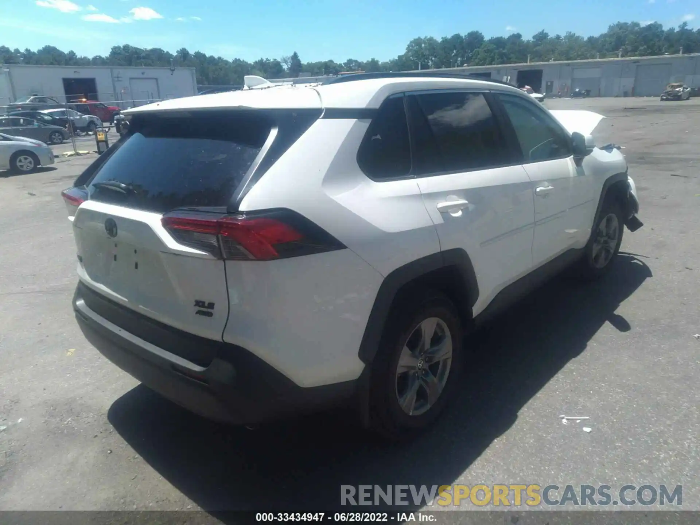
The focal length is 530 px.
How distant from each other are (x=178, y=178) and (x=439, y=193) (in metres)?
1.35

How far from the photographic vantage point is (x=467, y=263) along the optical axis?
303 centimetres

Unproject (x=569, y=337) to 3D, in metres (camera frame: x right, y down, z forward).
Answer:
(1.73, 0.59, 4.15)

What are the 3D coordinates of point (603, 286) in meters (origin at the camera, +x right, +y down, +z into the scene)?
(2.49, 0.24, 5.16)

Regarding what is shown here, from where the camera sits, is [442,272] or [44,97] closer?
[442,272]

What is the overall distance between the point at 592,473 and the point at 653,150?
598 inches

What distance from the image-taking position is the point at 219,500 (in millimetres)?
2594

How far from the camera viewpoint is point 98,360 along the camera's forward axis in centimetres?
406

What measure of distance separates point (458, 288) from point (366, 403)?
935mm

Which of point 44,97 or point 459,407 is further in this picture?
point 44,97

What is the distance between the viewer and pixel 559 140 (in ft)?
13.9

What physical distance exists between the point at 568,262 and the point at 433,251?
2206 millimetres

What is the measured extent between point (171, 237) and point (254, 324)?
546 mm

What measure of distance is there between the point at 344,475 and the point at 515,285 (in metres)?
1.76

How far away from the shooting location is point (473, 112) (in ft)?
11.2

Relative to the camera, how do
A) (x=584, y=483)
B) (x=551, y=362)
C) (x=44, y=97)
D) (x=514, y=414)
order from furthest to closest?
(x=44, y=97), (x=551, y=362), (x=514, y=414), (x=584, y=483)

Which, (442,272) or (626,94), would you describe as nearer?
(442,272)

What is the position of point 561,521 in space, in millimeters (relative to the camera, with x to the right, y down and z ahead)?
(976, 1195, 2426)

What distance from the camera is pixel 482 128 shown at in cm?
345

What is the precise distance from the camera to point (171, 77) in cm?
4909

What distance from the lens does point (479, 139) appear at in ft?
11.1

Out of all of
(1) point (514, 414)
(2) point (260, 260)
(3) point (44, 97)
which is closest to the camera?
(2) point (260, 260)

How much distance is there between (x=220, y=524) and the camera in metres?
2.45
